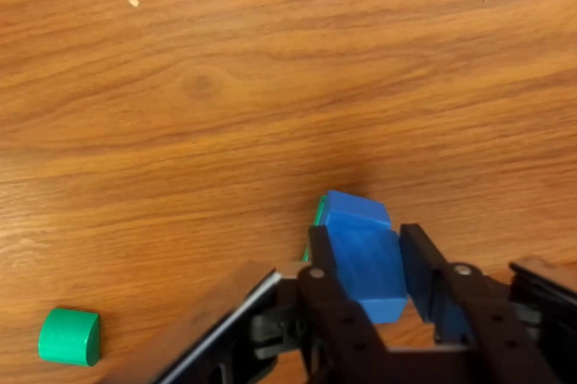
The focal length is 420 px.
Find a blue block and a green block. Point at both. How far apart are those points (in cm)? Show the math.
Blue block: at (366, 250), depth ~ 17.3 cm
Green block: at (69, 331), depth ~ 25.6 cm
Difference across the image ~ 17.6 cm
Depth difference = 25.6 - 17.3 = 8.3 cm
Straight-line distance = sqrt(difference across the image**2 + depth difference**2) = sqrt(17.6**2 + 8.3**2) = 19.5 cm
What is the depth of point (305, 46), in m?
0.203
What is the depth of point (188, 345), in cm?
9.3
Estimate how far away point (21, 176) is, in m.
0.238
